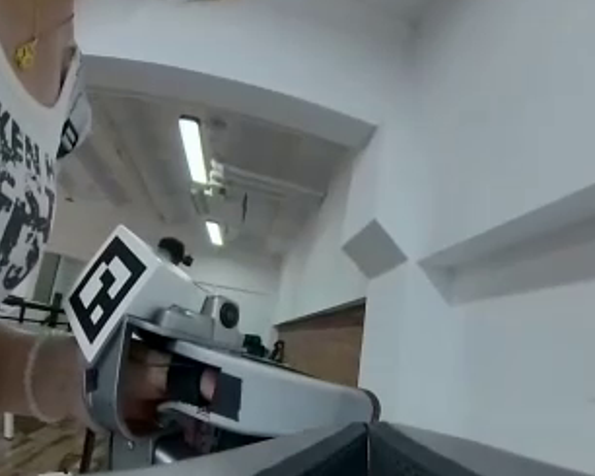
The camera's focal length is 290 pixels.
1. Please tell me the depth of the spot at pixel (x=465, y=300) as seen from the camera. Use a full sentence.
The estimated depth of the spot at pixel (x=465, y=300) from the camera is 92.0 centimetres.
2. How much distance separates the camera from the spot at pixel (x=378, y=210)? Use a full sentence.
Looking through the camera, the spot at pixel (x=378, y=210) is about 110.8 centimetres away.
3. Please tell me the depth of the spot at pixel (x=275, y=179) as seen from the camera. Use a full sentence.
In camera coordinates, the spot at pixel (x=275, y=179) has a depth of 355.0 centimetres.
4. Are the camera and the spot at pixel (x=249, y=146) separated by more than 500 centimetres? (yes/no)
no
